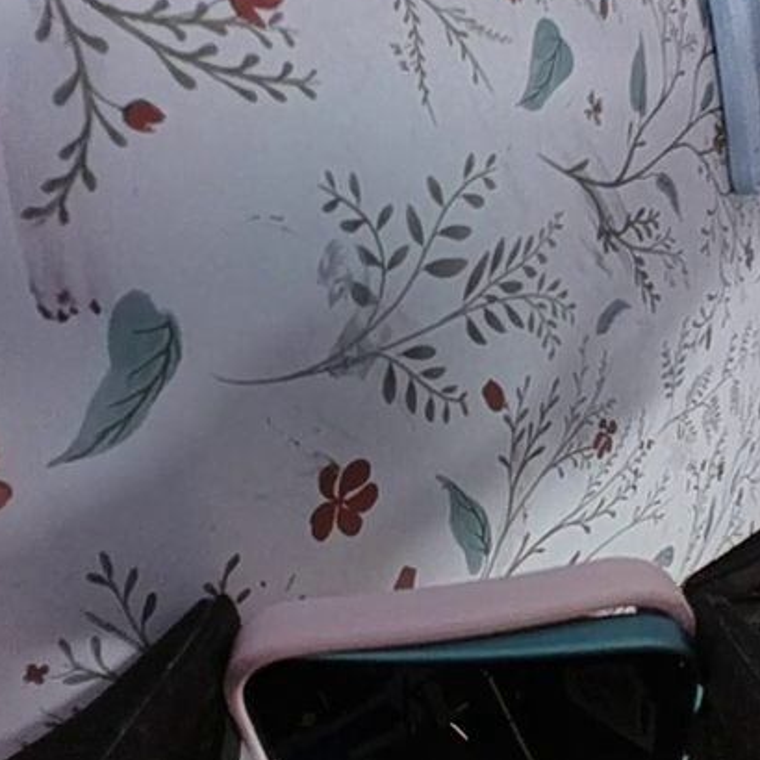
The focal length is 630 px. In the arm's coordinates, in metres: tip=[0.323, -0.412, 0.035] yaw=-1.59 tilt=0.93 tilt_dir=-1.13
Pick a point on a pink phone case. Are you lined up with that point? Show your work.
Pink phone case: pixel (314, 625)
Where the gripper would land if lowered straight down: (462, 639)
Error right in the picture ≈ -0.023 m
Error up in the picture ≈ 0.011 m
Picture right, in the arm's axes = (cos(yaw), sin(yaw)) = (cos(-1.59), sin(-1.59)) = (-0.019, -1.000)
Picture up, in the arm's axes = (-sin(yaw), cos(yaw)) = (1.000, -0.019)
Move = error right * picture right + error up * picture up = -0.023 * (-0.019, -1.000) + 0.011 * (1.000, -0.019) = (0.011, 0.023) m
Goal = tip + move = (0.323, -0.412) + (0.011, 0.023) = (0.334, -0.389) m
Length of the move = sqrt(0.011^2 + 0.023^2) = 0.025 m
Lined up (within 0.02 m)? 0.025 >= 0.02, so no
